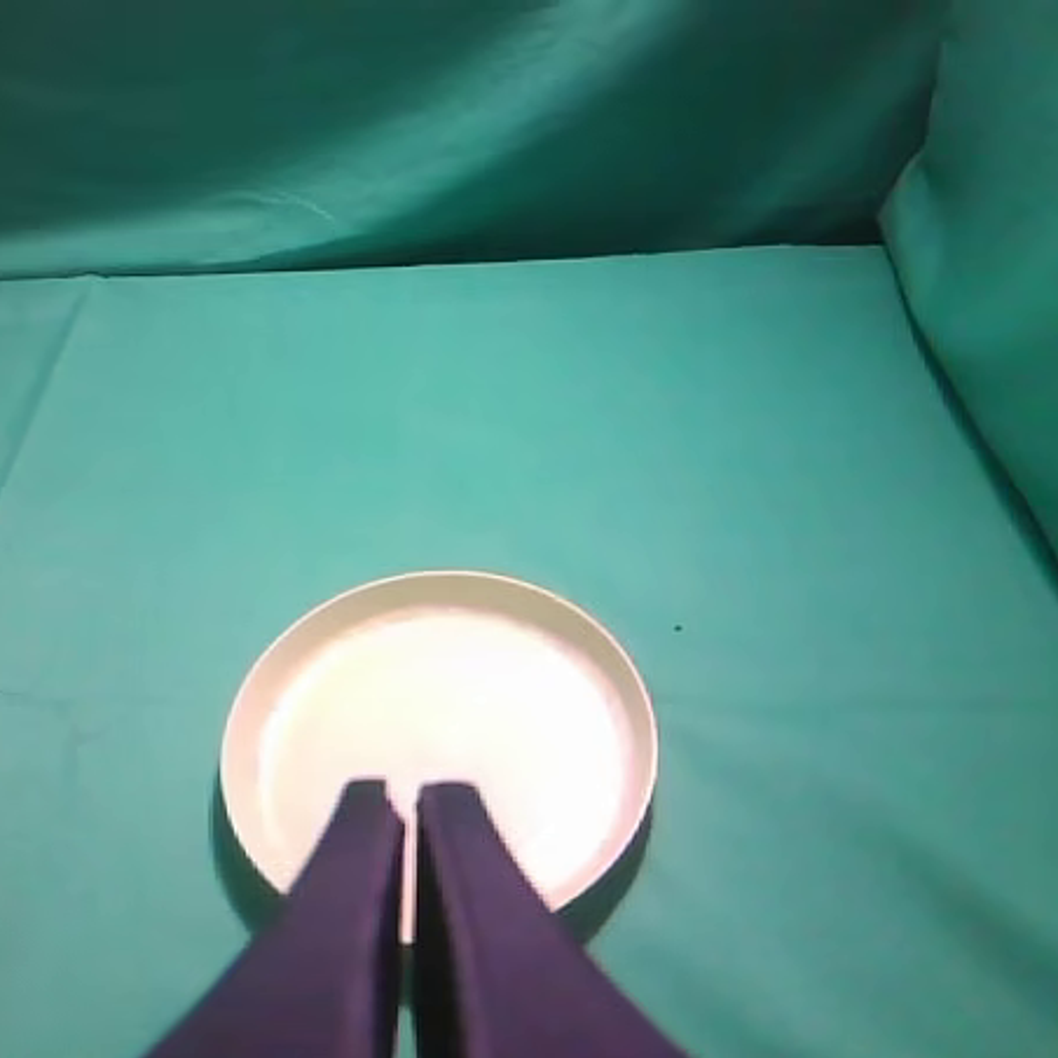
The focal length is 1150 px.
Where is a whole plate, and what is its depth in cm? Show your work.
Position in the image: (523, 689)
Endpoints: (221, 757), (656, 757)
Size in pixels = 656 - 221 = 435 px
Physical size ≈ 18.5 cm
Distance = focal length · physical size / size in pixels = 1150 · 18.5 / 435 = 48.9 cm
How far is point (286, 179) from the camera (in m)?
0.770
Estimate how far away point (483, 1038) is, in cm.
7.2
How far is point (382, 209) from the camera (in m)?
0.772
